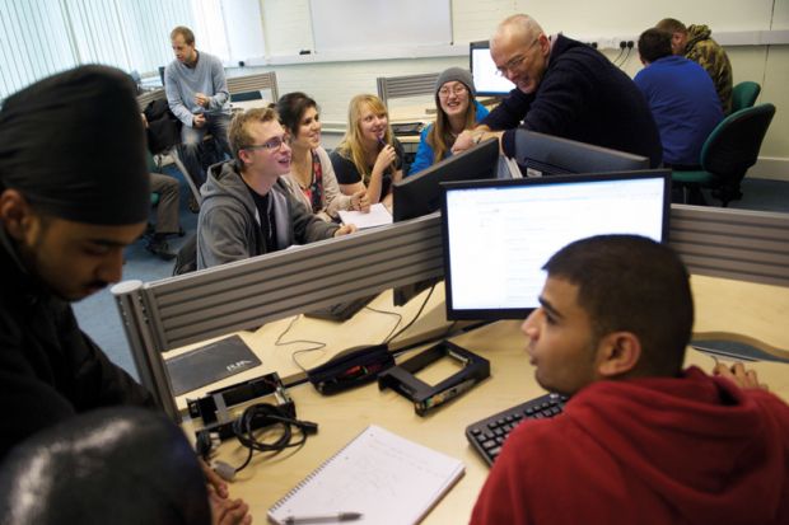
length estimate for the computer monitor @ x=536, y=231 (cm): 48
